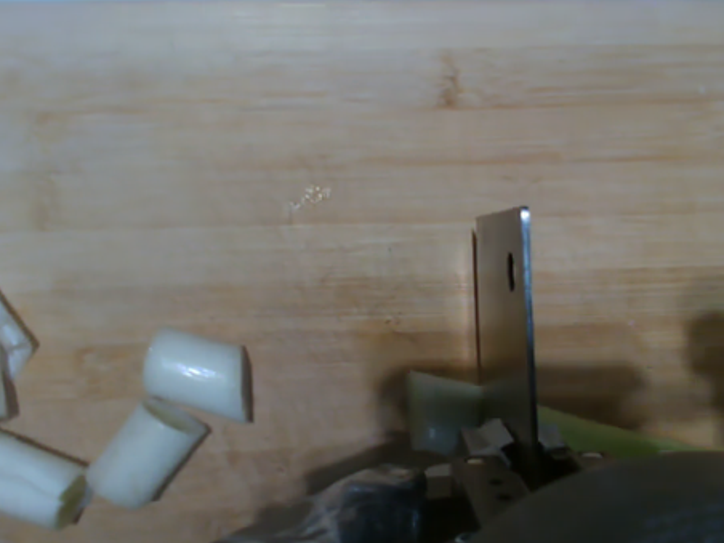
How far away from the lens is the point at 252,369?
259 mm

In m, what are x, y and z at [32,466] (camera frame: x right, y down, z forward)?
(-0.107, 0.064, 0.240)

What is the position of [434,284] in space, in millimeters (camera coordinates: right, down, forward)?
(26, 5, 261)

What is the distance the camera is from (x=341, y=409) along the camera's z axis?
0.856ft

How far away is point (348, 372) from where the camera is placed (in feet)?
0.855

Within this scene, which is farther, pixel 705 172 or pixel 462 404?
pixel 705 172

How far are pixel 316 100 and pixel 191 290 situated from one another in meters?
0.080

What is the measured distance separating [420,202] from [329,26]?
0.227ft

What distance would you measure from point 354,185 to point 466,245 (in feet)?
0.151

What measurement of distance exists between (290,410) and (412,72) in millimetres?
128

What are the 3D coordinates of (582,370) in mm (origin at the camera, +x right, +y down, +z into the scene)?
(81, 37, 265)

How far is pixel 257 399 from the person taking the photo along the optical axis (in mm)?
259

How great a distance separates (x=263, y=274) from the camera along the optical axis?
258 millimetres

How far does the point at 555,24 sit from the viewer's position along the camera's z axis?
0.850 ft

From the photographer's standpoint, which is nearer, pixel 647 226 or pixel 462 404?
pixel 462 404

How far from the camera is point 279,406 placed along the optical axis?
26.0 centimetres

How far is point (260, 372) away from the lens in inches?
10.20

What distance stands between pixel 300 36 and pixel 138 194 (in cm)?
7.9

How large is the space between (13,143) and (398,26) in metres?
0.138

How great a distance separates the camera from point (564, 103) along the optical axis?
26.0cm
